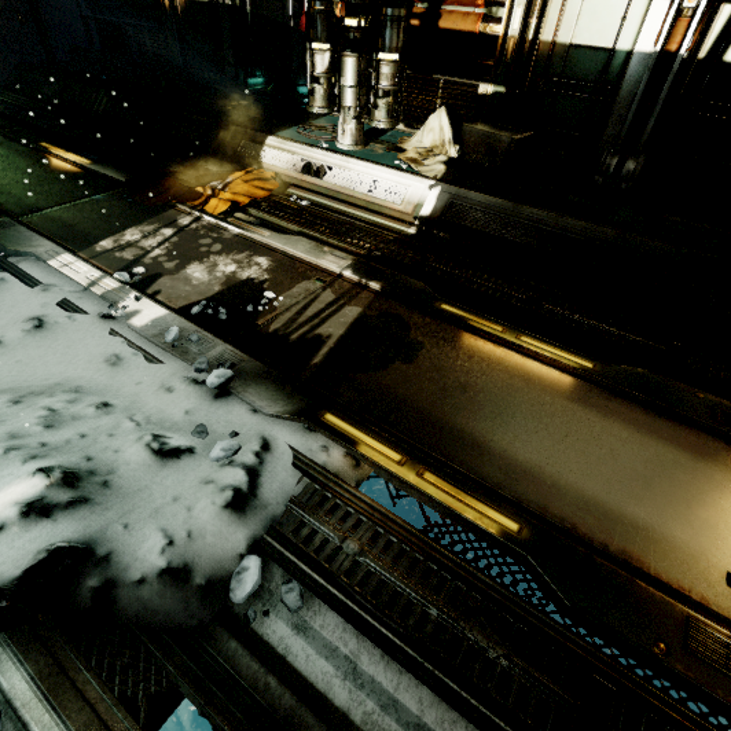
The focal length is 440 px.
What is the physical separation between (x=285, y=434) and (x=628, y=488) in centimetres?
218

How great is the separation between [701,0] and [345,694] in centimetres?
685

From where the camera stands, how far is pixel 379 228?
17.5 feet

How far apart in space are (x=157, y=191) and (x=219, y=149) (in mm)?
1756

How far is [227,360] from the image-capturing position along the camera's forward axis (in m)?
3.35

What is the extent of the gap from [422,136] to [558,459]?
527 cm

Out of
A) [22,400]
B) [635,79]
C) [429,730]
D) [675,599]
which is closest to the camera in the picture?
[429,730]

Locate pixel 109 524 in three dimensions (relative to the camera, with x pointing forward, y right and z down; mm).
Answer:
(2075, -1204, 741)

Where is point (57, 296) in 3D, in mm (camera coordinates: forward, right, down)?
(3846, -2735, -619)

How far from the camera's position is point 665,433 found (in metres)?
3.13

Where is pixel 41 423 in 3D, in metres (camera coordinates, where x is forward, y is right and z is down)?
(2.48, -1.83, 0.33)

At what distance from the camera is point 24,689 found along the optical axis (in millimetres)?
1494

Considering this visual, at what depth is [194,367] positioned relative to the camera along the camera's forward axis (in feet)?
10.5

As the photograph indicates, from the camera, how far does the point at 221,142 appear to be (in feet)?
22.6

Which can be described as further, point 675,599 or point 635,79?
point 635,79

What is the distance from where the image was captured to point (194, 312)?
3.82 meters

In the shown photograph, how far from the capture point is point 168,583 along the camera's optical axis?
80.5 inches

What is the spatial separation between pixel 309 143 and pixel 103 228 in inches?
122

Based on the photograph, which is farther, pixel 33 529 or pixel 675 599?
pixel 675 599

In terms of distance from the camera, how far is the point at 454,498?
102 inches

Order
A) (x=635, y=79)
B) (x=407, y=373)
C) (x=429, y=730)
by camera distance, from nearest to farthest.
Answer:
(x=429, y=730) < (x=407, y=373) < (x=635, y=79)

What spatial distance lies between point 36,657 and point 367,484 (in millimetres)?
4006
